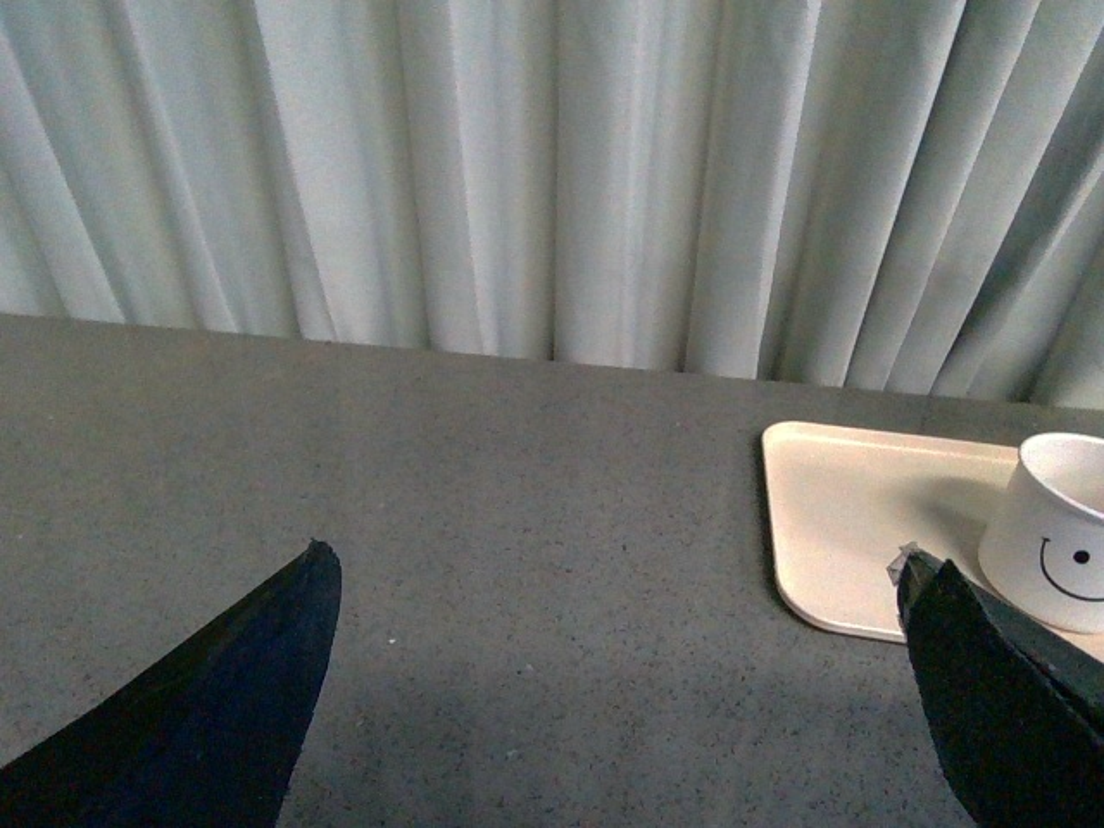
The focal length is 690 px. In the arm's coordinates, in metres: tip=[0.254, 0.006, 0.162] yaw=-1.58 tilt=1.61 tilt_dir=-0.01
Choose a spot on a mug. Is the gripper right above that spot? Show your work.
Mug: at (1041, 552)
Going straight down, the gripper lands: below the picture
Offset right in the picture ≈ 0.262 m
Offset up in the picture ≈ 0.214 m
Picture right, in the arm's axes = (cos(yaw), sin(yaw)) = (cos(-1.58), sin(-1.58)) = (-0.009, -1.000)
Picture up, in the arm's axes = (-sin(yaw), cos(yaw)) = (1.000, -0.009)
Move = offset right × picture right + offset up × picture up = 0.262 × (-0.009, -1.000) + 0.214 × (1.000, -0.009) = (0.212, -0.264) m
Target = tip + move = (0.254, 0.006) + (0.212, -0.264) = (0.466, -0.258) m
Distance to move = √(0.212² + (-0.264)²) = 0.339 m
Lined up (within 0.02 m)? 0.339 ≥ 0.02, so no
